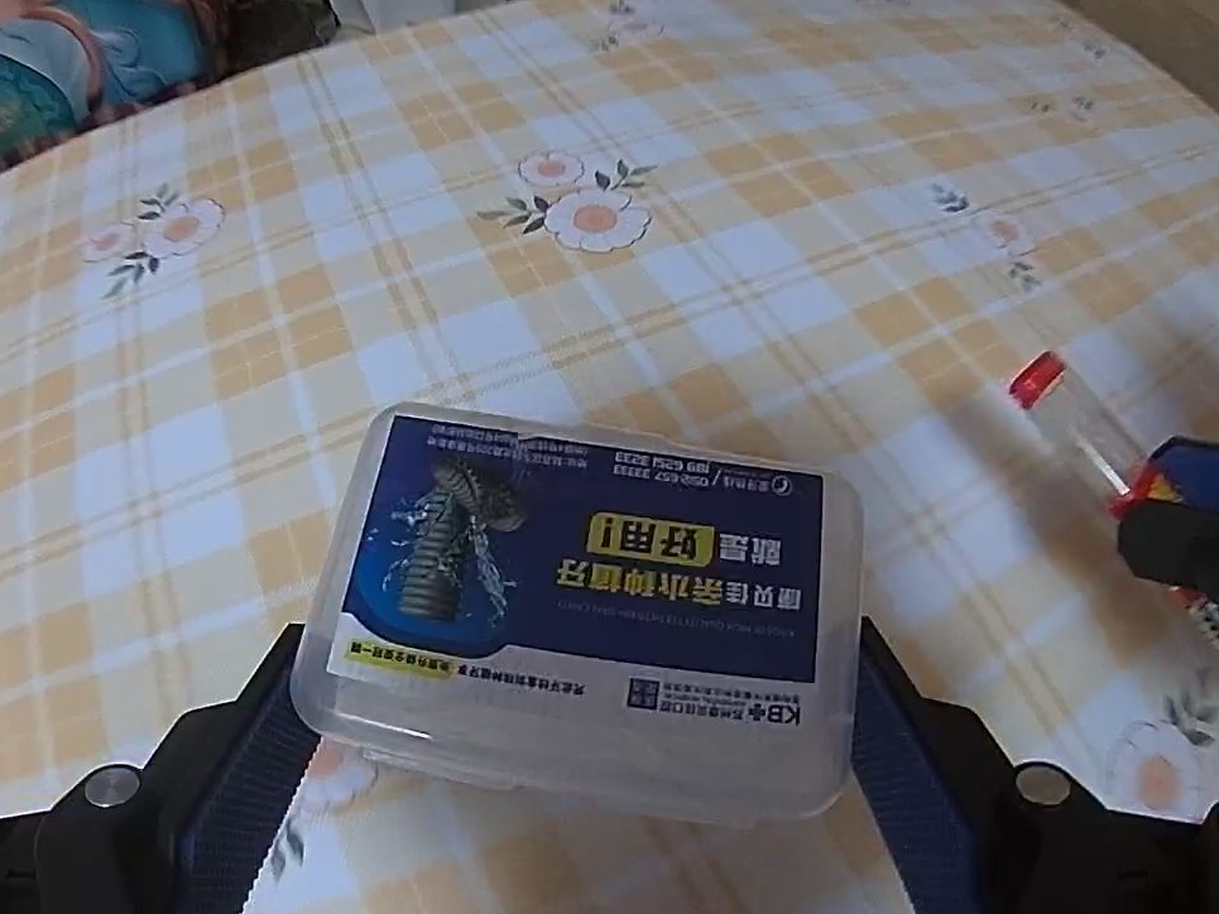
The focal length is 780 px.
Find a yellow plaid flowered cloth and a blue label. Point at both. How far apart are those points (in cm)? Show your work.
Yellow plaid flowered cloth: pixel (6, 496), depth ≈ 21.4 cm
Blue label: pixel (498, 537), depth ≈ 10.6 cm
Offset in the image plane ≈ 18.4 cm
Depth offset = 21.4 - 10.6 = 10.8 cm
Straight-line distance = sqrt(offset in the image plane^2 + depth offset^2) = sqrt(18.4^2 + 10.8^2) = 21.3 cm
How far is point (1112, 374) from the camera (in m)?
0.245
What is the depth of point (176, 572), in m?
0.200
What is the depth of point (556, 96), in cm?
34.8
